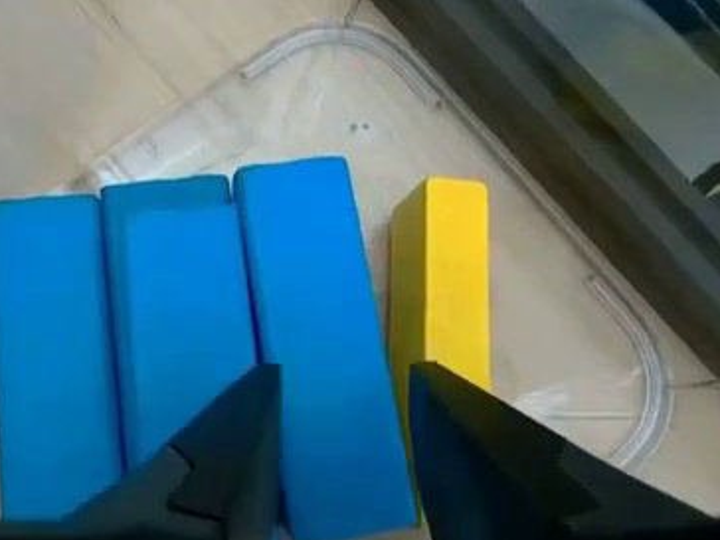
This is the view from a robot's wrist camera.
Does nudging the yellow block near (438, 297) toward the left edge of the picture mean closing in on the blue block near (319, 319) sideways?
A. yes
B. no
Answer: A. yes
If someone behind the camera can't find the yellow block near (438, 297), should I say check to the left or right of the blue block near (319, 319)?
A. left
B. right
Answer: B. right
